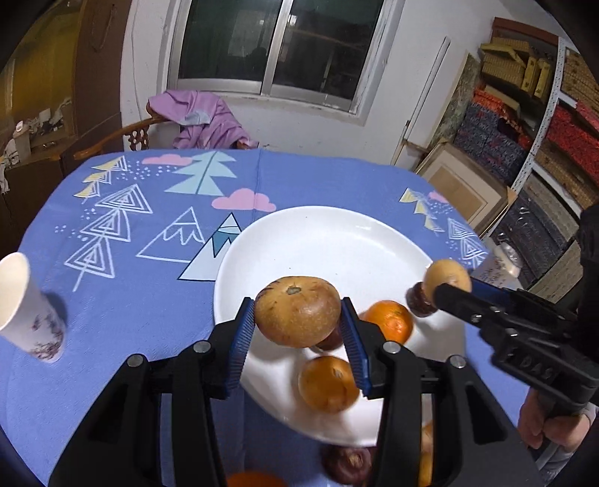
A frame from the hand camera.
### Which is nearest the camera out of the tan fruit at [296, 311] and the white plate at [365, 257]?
Pretty sure it's the tan fruit.

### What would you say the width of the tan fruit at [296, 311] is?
That'd be about 4.3 cm.

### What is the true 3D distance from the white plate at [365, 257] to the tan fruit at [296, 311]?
Estimated: 19.1 cm.

